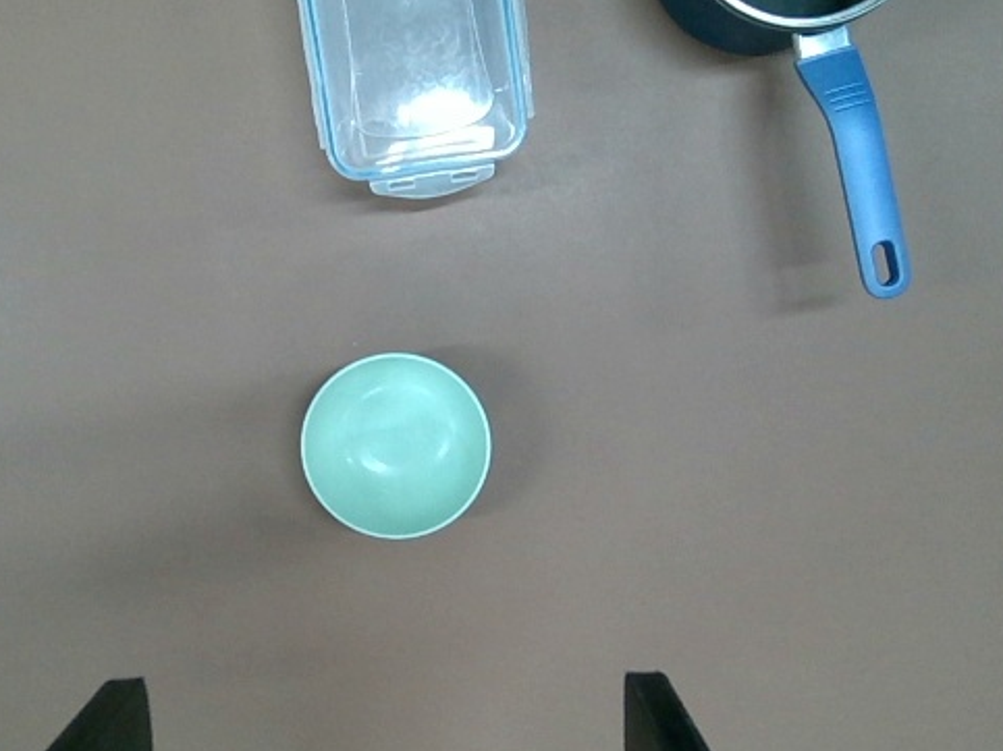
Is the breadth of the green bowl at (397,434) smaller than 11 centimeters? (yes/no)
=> No.
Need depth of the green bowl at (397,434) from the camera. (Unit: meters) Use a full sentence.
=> The estimated depth of the green bowl at (397,434) from the camera is 0.609 meters.
